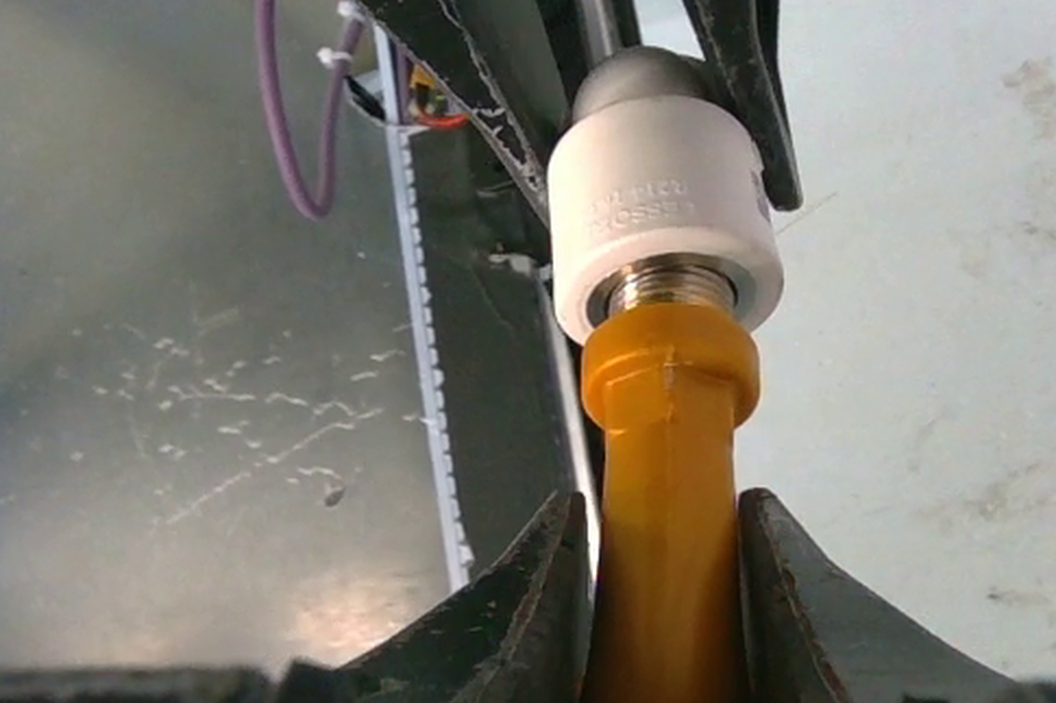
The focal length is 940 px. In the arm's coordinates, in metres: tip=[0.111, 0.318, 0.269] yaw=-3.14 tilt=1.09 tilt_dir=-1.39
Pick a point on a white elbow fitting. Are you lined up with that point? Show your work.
White elbow fitting: at (658, 201)
Spot straight below the gripper: (877, 538)
Error right in the picture ≈ 0.004 m
Error up in the picture ≈ 0.046 m
Picture right, in the arm's axes = (cos(yaw), sin(yaw)) = (cos(-3.14), sin(-3.14)) = (-1.000, -0.002)
Picture up, in the arm's axes = (-sin(yaw), cos(yaw)) = (0.002, -1.000)
Move = error right * picture right + error up * picture up = 0.004 * (-1.000, -0.002) + 0.046 * (0.002, -1.000) = (-0.004, -0.046) m
Goal = tip + move = (0.111, 0.318) + (-0.004, -0.046) = (0.107, 0.272) m
Length of the move = sqrt((-0.004)^2 + (-0.046)^2) = 0.046 m
Lined up (within 0.02 m)? 0.046 >= 0.02, so no
